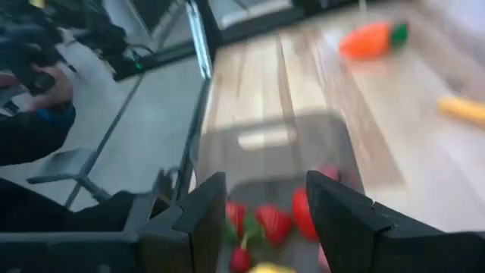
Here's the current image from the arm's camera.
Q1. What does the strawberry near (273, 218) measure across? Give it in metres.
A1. That'd be about 0.034 m.

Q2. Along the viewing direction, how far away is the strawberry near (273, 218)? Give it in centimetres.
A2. Its depth is about 21.4 cm.

